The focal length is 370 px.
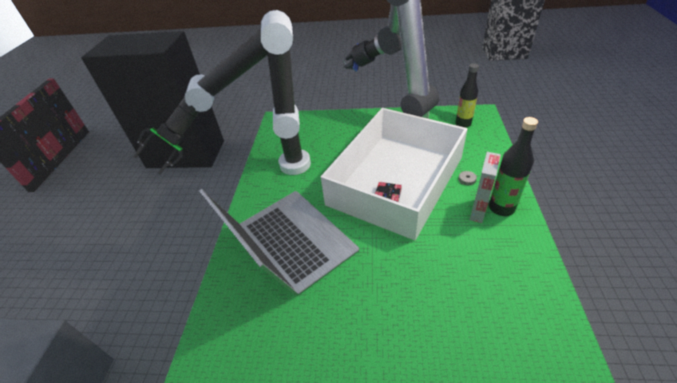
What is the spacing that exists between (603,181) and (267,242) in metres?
2.028

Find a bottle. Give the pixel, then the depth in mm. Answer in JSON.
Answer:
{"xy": [513, 172], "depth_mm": 958}

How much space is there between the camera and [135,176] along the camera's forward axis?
248.5cm

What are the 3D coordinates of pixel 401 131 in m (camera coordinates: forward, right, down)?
(1.323, 0.223, -0.215)

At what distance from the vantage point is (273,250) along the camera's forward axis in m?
1.035

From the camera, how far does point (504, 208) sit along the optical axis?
3.442 ft

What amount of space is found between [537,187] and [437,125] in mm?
1227

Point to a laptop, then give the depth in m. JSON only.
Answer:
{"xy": [290, 241], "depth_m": 1.051}

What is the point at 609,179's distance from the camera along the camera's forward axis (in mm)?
2121

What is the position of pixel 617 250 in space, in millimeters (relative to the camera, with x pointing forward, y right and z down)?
(1790, 1345, 283)

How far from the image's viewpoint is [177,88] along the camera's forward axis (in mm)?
2080

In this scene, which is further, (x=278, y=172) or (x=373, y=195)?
(x=278, y=172)

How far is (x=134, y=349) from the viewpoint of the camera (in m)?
1.628

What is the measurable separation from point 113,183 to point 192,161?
538mm

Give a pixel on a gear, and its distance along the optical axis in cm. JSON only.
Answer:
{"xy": [467, 178], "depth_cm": 117.1}

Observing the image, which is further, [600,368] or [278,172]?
[278,172]

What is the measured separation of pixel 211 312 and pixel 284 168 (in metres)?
0.522

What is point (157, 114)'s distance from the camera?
2212 mm

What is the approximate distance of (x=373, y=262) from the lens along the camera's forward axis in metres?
0.993

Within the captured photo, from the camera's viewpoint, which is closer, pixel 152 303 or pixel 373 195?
pixel 373 195
